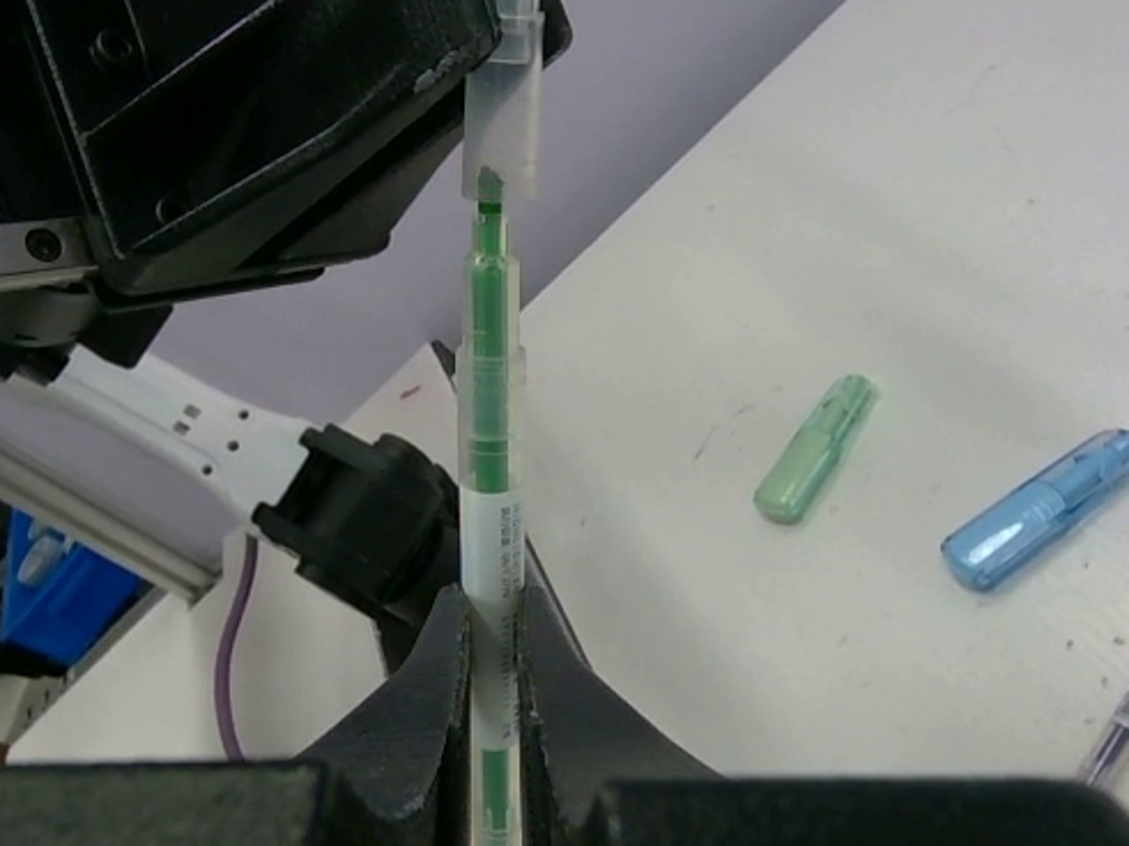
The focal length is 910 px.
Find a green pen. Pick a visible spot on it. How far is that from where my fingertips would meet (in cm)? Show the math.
Where the fingertips would meet: at (499, 592), depth ~ 14.9 cm
Green pen: at (808, 458), depth ~ 44.4 cm
Ahead = object depth - fingertip depth = 44.4 - 14.9 = 29.5 cm
Right of the fingertips ~ 14.9 cm
Down from the fingertips ~ -3.0 cm
Distance = sqrt(ahead**2 + right**2 + down**2) = sqrt(29.5**2 + 14.9**2 + (-3.0)**2) = 33.2 cm
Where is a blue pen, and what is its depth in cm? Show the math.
Pixel: (999, 543)
Edges: (1029, 480), (1065, 530)
Span in pixels = sqrt((1065 - 1029)**2 + (530 - 480)**2) = 62 px
Actual span ~ 2.4 cm
Depth = focal length * actual span / span in pixels = 910 * 2.4 / 62 = 35.2 cm
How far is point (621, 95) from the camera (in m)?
0.697
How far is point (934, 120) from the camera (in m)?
0.529
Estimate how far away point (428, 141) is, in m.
0.130
